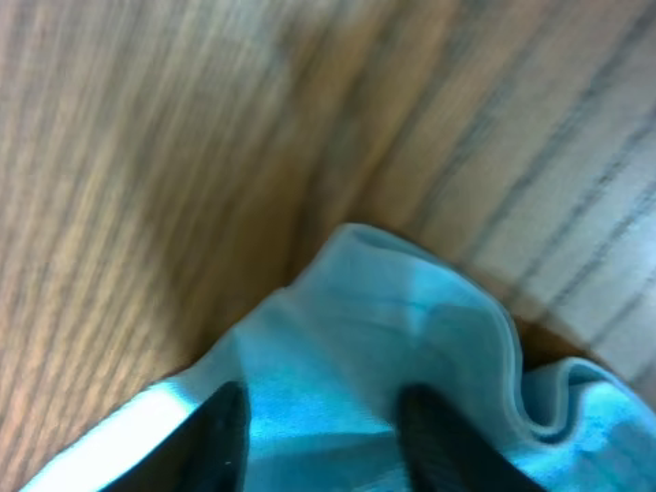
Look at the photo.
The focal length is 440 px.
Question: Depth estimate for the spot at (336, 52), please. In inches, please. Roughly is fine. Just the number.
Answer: 3

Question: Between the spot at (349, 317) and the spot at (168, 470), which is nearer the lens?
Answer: spot at (168, 470)

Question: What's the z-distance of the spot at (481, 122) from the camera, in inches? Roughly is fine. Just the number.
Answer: 3

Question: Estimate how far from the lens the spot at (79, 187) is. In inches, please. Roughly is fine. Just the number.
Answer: 3

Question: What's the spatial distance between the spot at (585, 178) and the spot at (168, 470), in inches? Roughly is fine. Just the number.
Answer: 3

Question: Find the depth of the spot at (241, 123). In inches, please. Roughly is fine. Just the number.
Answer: 3

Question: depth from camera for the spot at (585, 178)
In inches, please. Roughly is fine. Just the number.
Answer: 3

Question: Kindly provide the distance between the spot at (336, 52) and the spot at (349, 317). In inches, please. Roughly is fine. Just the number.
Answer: 2

